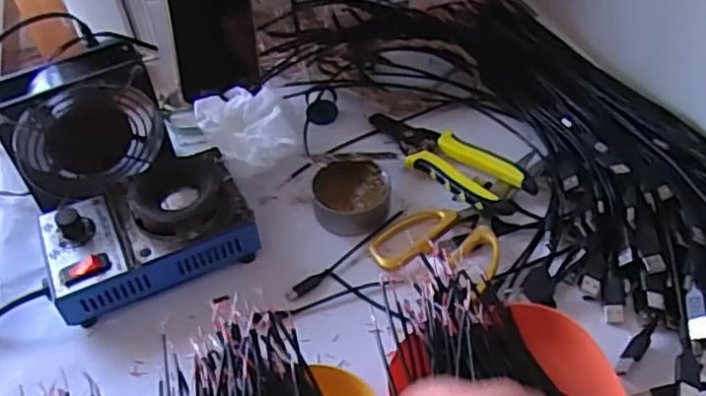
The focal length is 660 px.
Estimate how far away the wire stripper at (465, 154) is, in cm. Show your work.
Opposite edges: (370, 115), (533, 194)
Actual span ≈ 15.7 cm
Apparent span = √((533 - 370)² + (194 - 115)²) = 181 px
Depth = focal length × actual span / apparent span = 660 × 15.7 / 181 = 57.2 cm
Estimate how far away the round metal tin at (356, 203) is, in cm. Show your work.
Opposite edges: (312, 198), (391, 198)
Actual span ≈ 6.4 cm
Apparent span = 391 - 312 = 79 px
Depth = focal length × actual span / apparent span = 660 × 6.4 / 79 = 53.5 cm
